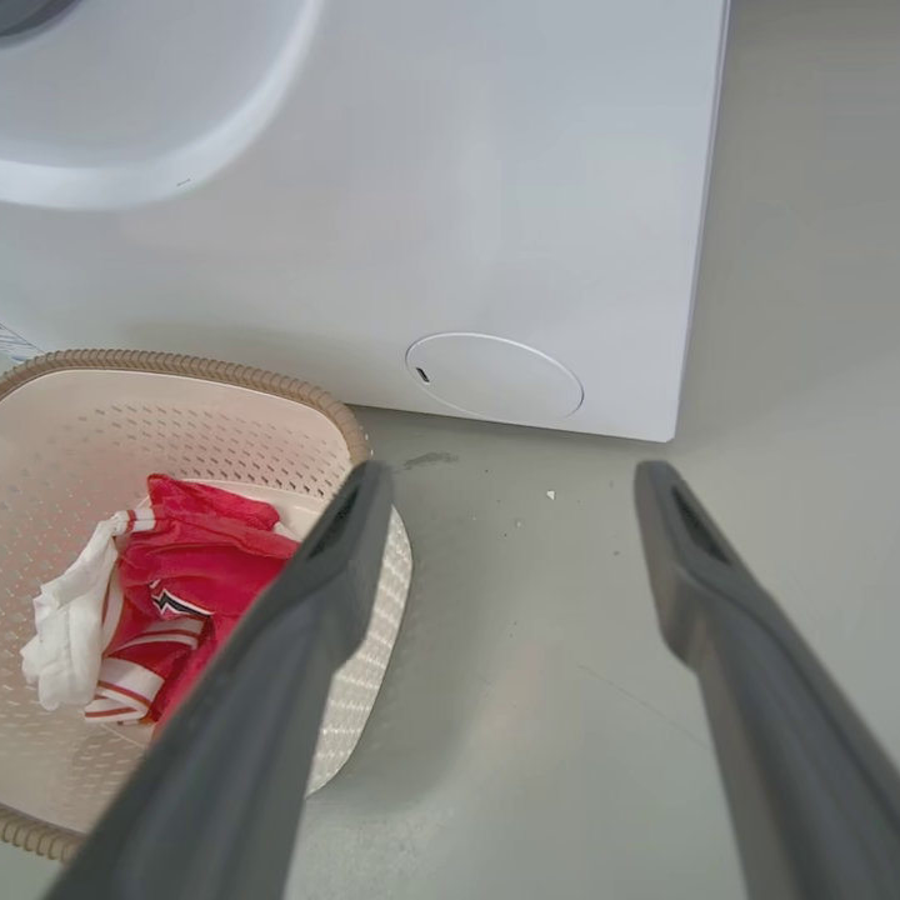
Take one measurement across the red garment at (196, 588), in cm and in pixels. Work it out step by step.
Physical size ≈ 16.6 cm
Edge pixels: (152, 721), (228, 493)
Size in pixels = √((228 − 152)² + (721 − 493)²) = 240 px
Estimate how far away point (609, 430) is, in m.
0.418
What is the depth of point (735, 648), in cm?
7.4
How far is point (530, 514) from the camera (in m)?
0.441
